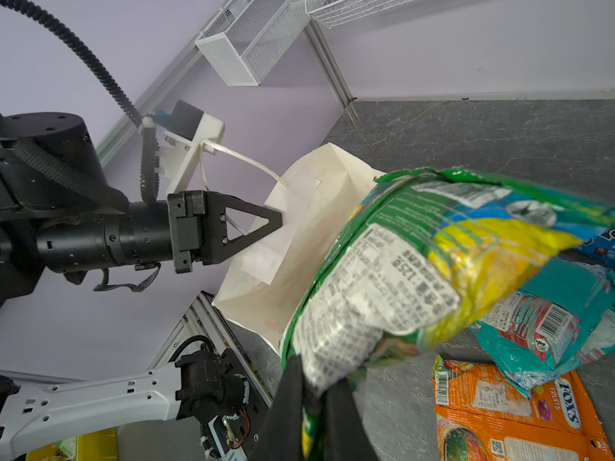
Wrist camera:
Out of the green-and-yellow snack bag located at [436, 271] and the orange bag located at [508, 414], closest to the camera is the green-and-yellow snack bag.
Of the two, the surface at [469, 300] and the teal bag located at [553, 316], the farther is the teal bag located at [553, 316].
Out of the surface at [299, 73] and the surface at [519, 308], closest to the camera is the surface at [519, 308].
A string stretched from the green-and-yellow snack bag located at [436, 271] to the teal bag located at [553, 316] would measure 30.7 cm.
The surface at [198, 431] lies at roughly 54.2 cm from the camera.
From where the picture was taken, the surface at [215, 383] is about 43.1 cm away.
